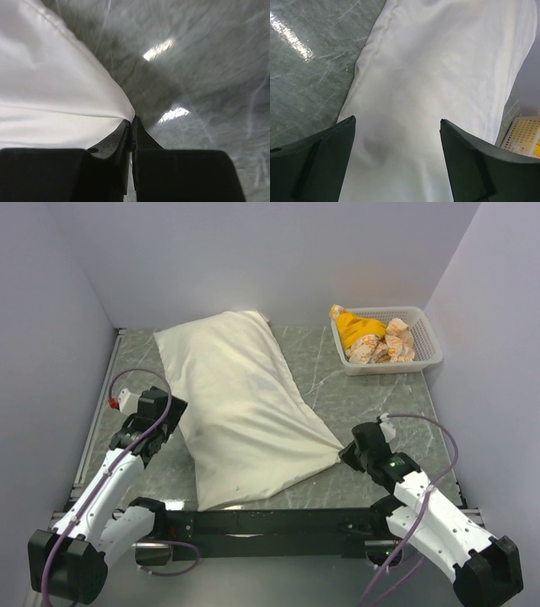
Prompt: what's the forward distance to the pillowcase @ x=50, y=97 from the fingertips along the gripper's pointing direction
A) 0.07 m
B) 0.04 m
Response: A)

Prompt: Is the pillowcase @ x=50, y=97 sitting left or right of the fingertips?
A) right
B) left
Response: B)

